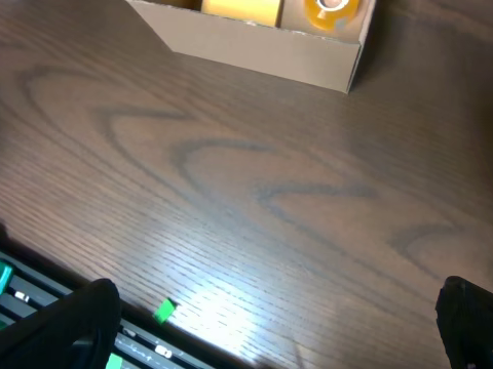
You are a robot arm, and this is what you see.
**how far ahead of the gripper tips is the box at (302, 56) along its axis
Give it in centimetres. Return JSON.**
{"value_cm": 22.6}

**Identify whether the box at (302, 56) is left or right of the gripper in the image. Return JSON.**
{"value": "right"}

